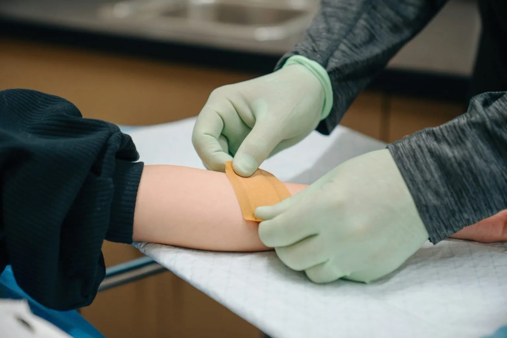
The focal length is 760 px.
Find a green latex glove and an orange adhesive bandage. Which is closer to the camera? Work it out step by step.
Green latex glove: pixel (346, 222), depth ≈ 54.5 cm
Orange adhesive bandage: pixel (255, 190), depth ≈ 60.4 cm
Comparison: 54.5 < 60.4
Closer to the camera: green latex glove
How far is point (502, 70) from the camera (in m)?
0.756
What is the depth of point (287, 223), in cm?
55.1
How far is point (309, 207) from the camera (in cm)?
54.8
